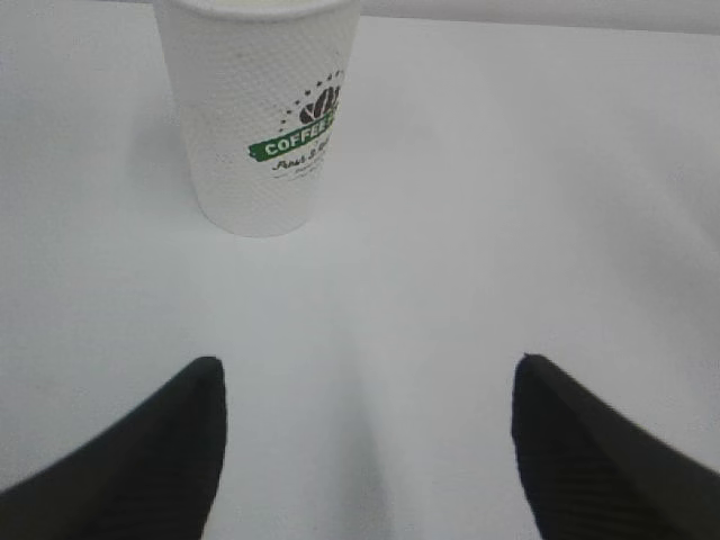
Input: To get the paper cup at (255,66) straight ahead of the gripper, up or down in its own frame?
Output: Shift up.
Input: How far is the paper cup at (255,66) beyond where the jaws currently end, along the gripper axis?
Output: Around 9.2 cm to go.
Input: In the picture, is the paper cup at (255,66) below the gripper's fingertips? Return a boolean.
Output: False.
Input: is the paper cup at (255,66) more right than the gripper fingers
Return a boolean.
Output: false
